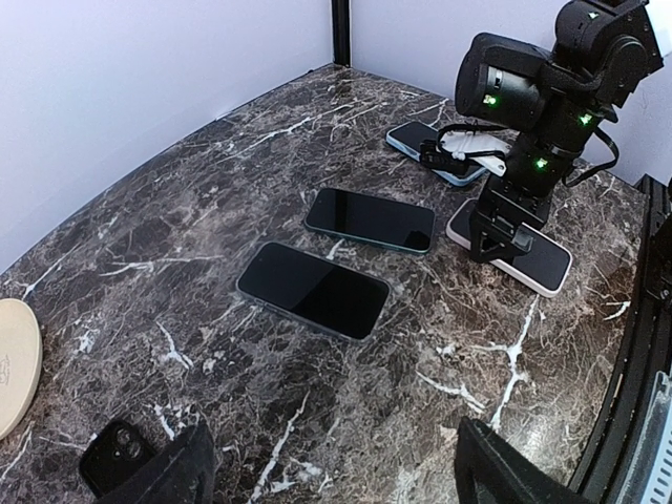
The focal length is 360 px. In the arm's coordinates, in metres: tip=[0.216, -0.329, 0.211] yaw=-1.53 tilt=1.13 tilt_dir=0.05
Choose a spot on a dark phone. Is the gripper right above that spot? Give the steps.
Dark phone: at (120, 450)
Spot straight below the gripper: (341, 487)
Error right in the picture ≈ -0.201 m
Error up in the picture ≈ 0.013 m
Picture right, in the arm's axes = (cos(yaw), sin(yaw)) = (cos(-1.53), sin(-1.53)) = (0.041, -0.999)
Picture up, in the arm's axes = (-sin(yaw), cos(yaw)) = (0.999, 0.041)
Move = error right * picture right + error up * picture up = -0.201 * (0.041, -0.999) + 0.013 * (0.999, 0.041) = (0.005, 0.201) m
Target = tip + move = (0.216, -0.329) + (0.005, 0.201) = (0.221, -0.128) m
Distance to move = sqrt(0.005^2 + 0.201^2) = 0.201 m
Lined up (within 0.02 m)? 0.201 >= 0.02, so no
